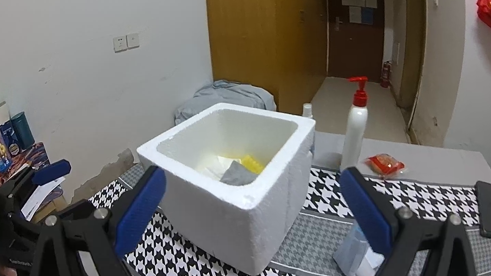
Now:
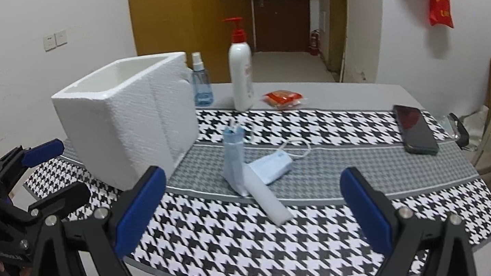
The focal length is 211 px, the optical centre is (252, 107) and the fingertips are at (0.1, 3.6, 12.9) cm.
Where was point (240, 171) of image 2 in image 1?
[359, 262]
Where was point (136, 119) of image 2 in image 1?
[270, 215]
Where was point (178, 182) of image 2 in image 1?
[284, 258]
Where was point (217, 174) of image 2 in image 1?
[326, 252]
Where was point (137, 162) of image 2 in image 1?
[259, 253]
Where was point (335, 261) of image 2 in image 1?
out of view
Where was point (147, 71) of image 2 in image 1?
[286, 156]
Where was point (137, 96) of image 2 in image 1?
[277, 192]
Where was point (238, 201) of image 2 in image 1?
out of view
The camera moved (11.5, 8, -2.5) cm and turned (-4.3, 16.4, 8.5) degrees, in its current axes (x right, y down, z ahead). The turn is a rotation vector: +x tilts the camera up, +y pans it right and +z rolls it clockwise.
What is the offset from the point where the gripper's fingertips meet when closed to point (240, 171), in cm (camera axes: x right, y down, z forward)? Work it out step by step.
In image 1: (359, 262)
Lens distortion: too large to triangulate
Depth by eye ≈ 25.4 cm
Right of the camera ≈ -1.5 cm
Down from the camera ≈ 8.0 cm
From the fingertips = (right, down, depth) − fingertips = (-1.5, 8.0, 25.4) − (0.1, 3.6, 12.9) = (-1.6, 4.4, 12.5) cm
Would closing now pinch that exact spot? no
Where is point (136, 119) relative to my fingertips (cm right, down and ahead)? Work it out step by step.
In image 1: (270, 215)
Lens distortion: too large to triangulate
Depth by eye ≈ 22.1 cm
Right of the camera ≈ -13.7 cm
Down from the camera ≈ 1.4 cm
From the fingertips = (right, down, depth) − fingertips = (-13.7, 1.4, 22.1) − (0.1, 3.6, 12.9) = (-13.8, -2.2, 9.2) cm
Would closing now pinch that exact spot? no
